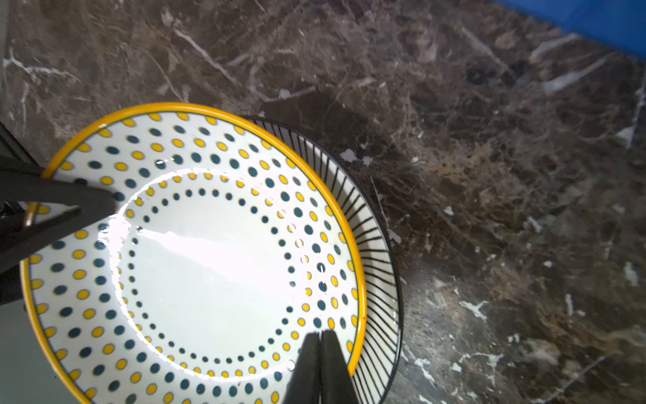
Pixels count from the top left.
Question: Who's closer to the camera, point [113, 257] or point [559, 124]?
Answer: Point [559, 124]

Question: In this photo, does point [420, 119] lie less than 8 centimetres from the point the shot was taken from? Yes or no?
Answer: No

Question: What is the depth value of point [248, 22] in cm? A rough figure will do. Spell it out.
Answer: Eighteen centimetres

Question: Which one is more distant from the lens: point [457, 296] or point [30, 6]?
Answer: Point [30, 6]

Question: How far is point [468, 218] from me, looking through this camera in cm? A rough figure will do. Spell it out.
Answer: Fourteen centimetres

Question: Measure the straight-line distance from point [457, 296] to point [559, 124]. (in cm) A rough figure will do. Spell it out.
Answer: Ten centimetres

